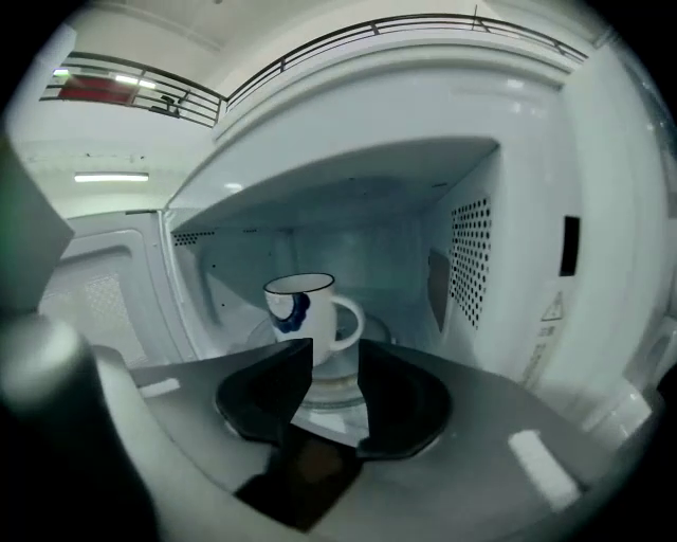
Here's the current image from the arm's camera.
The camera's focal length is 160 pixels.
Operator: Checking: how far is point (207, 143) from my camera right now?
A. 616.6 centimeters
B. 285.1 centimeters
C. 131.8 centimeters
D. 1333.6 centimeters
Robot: C
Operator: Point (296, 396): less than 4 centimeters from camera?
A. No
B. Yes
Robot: A
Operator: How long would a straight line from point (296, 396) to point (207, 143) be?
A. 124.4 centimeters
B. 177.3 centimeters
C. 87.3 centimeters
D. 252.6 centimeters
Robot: D
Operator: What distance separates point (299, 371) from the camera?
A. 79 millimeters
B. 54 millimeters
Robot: A
